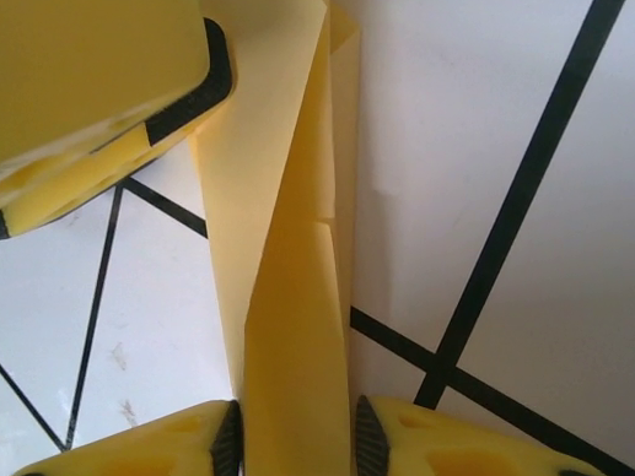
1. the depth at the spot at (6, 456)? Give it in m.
Approx. 0.190 metres
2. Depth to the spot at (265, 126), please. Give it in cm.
Approx. 8.9 centimetres
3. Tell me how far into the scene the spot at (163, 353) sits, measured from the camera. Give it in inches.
Approx. 5.1 inches
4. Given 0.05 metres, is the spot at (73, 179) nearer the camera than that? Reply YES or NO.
NO
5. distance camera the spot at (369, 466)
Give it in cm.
Approx. 7.9 centimetres
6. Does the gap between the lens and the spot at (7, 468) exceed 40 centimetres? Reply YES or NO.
NO
